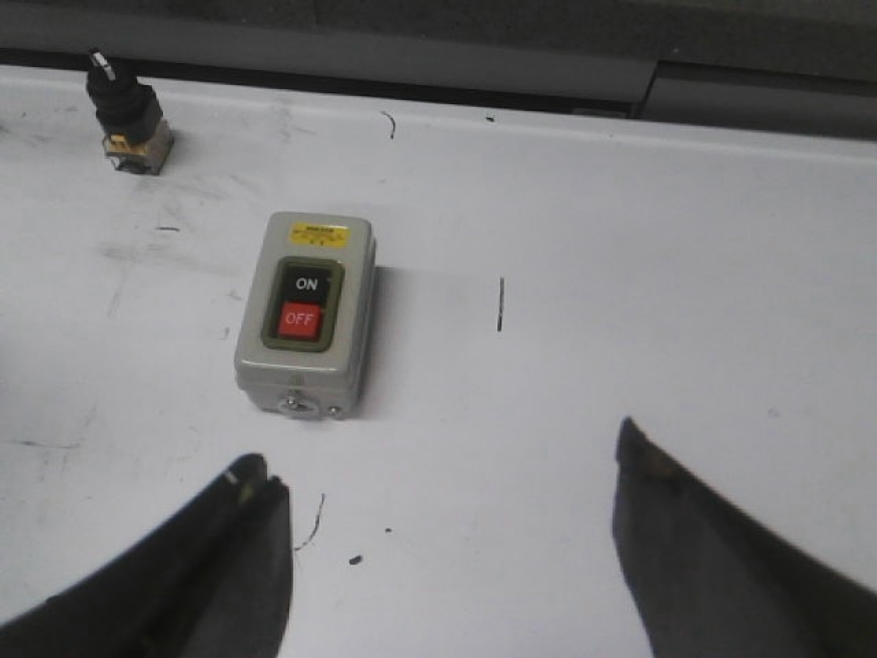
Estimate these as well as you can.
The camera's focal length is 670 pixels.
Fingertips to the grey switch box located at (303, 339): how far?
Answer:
8.3 inches
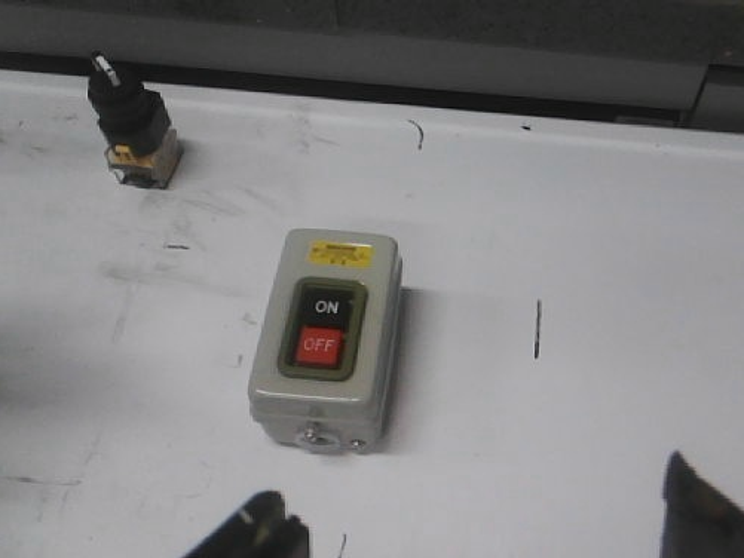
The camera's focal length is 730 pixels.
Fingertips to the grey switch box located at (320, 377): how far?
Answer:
8.2 inches
